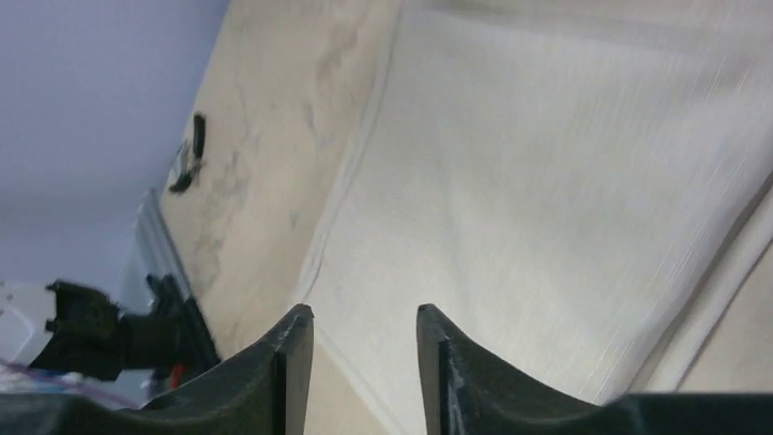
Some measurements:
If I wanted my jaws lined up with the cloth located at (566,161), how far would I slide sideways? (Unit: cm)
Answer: right by 10.0 centimeters
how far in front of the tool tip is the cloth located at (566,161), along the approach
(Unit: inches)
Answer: 4.1 inches
